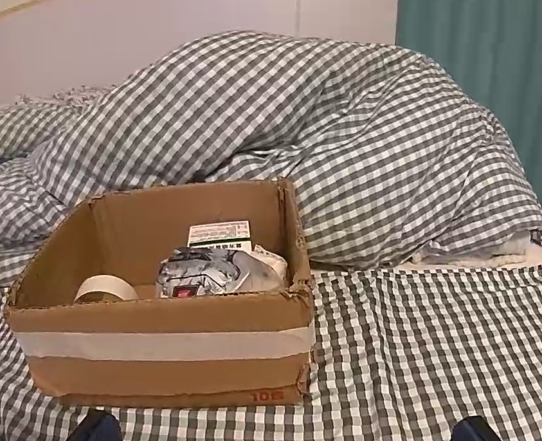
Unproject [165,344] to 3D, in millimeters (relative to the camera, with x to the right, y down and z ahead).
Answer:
(-90, 101, 314)

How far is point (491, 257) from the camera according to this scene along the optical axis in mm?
574

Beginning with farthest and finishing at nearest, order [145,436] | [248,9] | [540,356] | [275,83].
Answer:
[248,9]
[275,83]
[540,356]
[145,436]

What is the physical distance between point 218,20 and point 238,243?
1053 mm

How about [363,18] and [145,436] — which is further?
[363,18]

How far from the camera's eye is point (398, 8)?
125.7 centimetres

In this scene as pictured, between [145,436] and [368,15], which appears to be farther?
[368,15]

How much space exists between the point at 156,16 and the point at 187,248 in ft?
3.769

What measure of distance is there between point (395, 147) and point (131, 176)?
36.9 cm

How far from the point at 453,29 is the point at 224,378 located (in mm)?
1508

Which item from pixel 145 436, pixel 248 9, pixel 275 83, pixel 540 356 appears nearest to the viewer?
pixel 145 436

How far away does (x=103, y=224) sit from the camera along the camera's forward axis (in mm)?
502

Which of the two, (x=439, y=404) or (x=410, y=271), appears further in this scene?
(x=410, y=271)

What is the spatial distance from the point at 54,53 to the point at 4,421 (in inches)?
52.88

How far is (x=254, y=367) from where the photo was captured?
1.102ft

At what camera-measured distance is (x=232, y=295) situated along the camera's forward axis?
30.2cm

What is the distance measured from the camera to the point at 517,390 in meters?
0.356

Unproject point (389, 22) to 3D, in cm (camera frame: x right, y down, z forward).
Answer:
(40.0, -71.8, 124.2)

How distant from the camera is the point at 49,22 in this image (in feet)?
3.859

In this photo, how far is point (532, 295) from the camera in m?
0.493

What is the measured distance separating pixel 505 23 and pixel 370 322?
150.4 centimetres

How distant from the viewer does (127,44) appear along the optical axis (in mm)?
1245

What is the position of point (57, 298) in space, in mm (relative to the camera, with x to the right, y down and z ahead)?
(-232, 74, 381)
